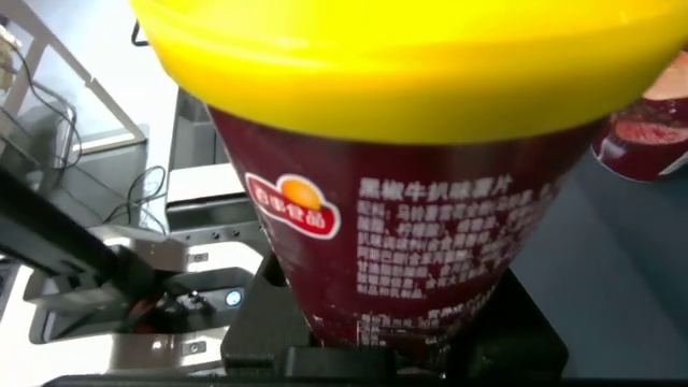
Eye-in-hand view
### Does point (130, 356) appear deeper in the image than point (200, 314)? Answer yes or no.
no

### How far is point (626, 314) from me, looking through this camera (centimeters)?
Close to 23.7 cm.

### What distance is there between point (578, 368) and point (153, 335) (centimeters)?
I get 39.5 cm.

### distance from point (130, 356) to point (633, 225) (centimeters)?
Straight line: 47.6 cm.

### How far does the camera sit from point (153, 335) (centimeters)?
About 38.2 cm.

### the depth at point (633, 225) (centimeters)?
Approximately 26.9 cm.

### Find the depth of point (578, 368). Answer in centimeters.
Looks like 22.1 cm.

